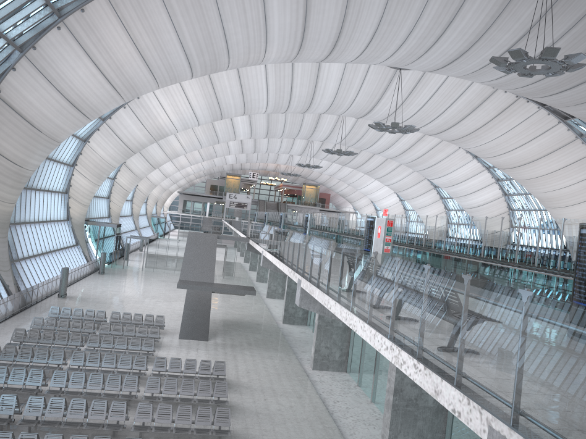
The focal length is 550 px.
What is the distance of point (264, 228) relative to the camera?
79.0 feet

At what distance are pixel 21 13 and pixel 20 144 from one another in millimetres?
7925

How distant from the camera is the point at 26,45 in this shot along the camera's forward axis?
23.9 m

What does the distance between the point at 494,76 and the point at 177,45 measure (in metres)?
19.8

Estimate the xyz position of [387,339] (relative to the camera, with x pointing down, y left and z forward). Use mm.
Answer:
(1569, -1236, 7144)

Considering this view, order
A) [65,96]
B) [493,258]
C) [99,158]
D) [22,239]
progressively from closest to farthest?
[493,258] < [65,96] < [22,239] < [99,158]

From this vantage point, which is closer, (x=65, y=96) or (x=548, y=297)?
(x=548, y=297)

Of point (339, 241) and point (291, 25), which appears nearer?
point (291, 25)

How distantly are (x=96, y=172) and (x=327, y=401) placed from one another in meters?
33.1

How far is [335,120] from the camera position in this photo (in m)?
63.6

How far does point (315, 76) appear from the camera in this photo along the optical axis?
44158mm

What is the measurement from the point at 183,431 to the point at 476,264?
9.03m

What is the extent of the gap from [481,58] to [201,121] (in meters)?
25.2

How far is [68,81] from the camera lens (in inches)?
1041

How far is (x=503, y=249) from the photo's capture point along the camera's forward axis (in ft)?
53.3

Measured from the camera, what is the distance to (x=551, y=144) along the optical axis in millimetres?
48255

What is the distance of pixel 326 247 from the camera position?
37.1 ft

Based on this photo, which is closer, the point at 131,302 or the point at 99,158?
the point at 131,302

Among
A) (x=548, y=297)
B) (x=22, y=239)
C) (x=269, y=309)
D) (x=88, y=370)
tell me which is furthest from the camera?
(x=269, y=309)

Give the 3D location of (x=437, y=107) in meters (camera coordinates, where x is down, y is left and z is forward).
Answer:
(-9.77, -12.58, 47.43)

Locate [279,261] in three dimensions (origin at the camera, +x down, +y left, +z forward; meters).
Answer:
(1.41, 0.47, 18.39)

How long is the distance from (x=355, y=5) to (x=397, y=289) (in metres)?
23.3

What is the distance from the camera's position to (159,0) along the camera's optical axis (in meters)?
24.6
